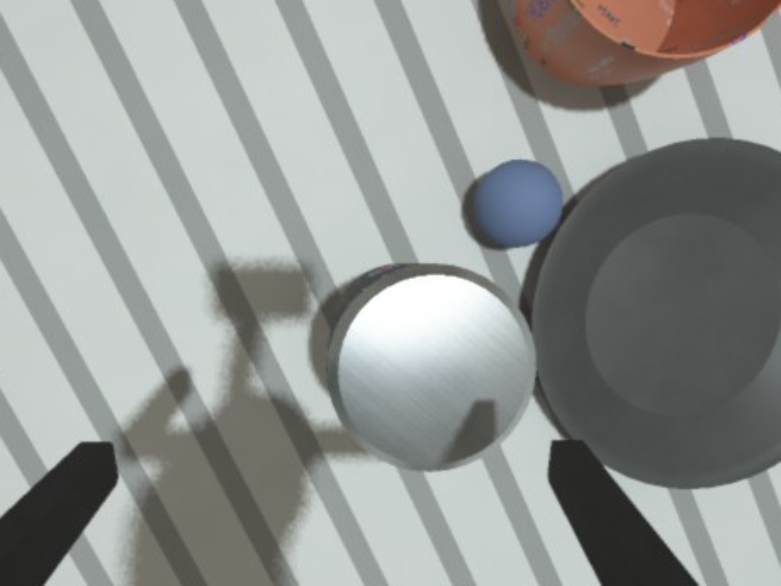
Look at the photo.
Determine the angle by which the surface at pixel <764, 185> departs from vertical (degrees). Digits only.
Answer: 62
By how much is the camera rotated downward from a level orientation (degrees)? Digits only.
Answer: 84
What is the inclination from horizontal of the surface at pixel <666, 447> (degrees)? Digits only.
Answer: 28
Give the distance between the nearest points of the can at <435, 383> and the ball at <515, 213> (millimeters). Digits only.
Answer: 28
